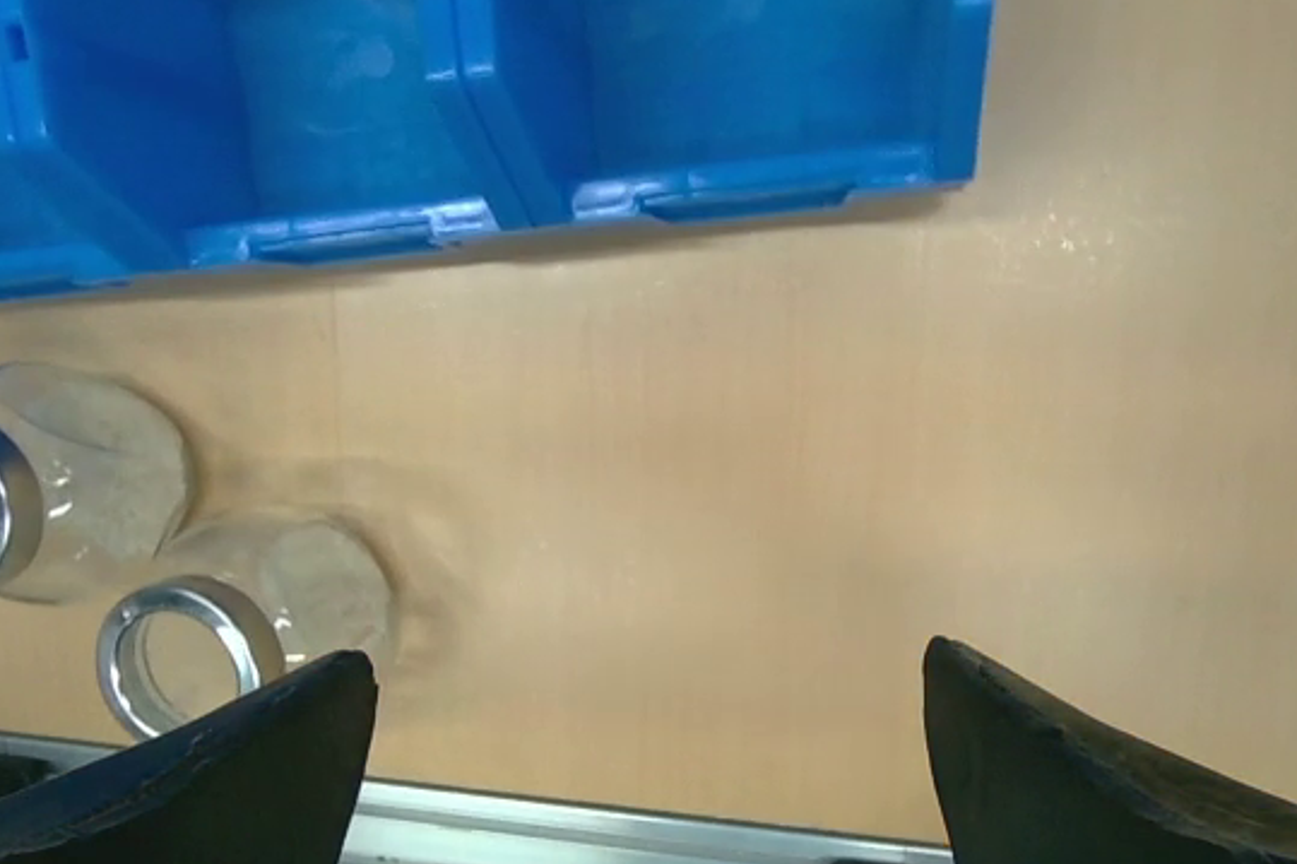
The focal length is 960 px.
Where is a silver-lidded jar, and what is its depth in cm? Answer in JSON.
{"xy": [44, 477], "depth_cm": 35.4}
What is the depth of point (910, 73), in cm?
35.6
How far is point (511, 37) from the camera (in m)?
0.284
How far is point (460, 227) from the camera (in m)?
0.342
